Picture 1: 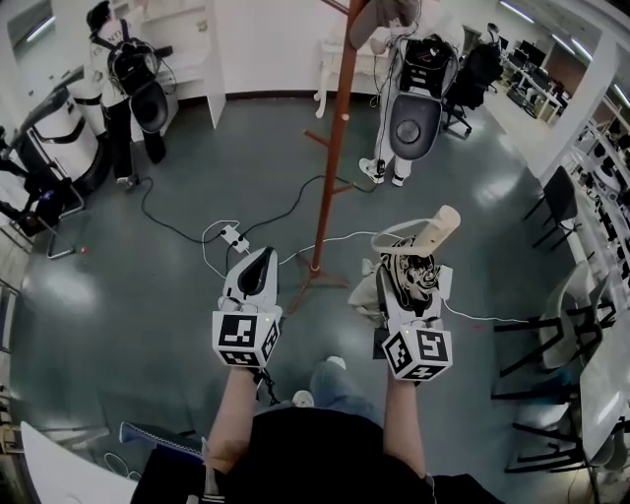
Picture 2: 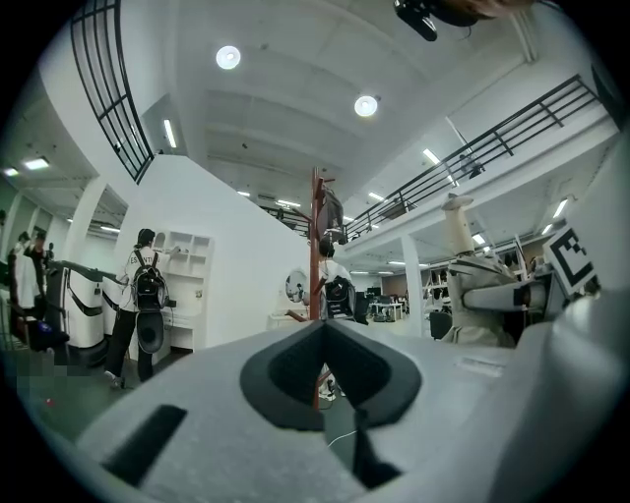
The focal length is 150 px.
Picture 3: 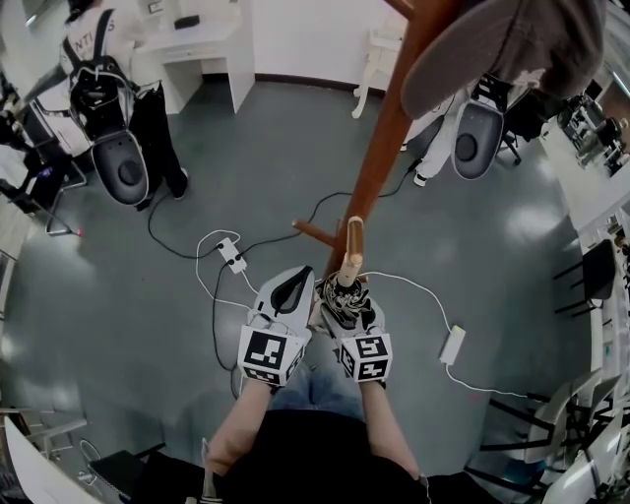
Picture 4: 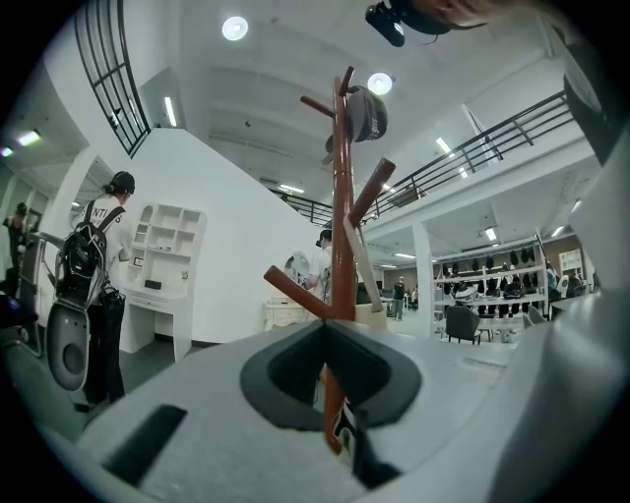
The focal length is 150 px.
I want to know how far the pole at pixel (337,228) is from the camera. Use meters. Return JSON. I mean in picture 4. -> {"answer_m": 0.18}
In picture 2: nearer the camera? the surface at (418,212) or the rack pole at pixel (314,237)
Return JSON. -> {"answer": "rack pole at pixel (314,237)"}
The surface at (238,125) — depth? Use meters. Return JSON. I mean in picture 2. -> {"answer_m": 3.24}
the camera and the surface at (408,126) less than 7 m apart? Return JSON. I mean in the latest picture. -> {"answer": true}
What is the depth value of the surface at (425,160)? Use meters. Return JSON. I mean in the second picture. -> {"answer_m": 3.77}
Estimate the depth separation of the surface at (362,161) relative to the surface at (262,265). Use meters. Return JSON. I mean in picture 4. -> {"answer_m": 2.20}
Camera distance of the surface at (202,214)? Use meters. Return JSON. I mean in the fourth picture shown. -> {"answer_m": 1.72}
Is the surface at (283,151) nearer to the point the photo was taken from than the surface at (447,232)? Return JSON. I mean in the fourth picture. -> {"answer": false}
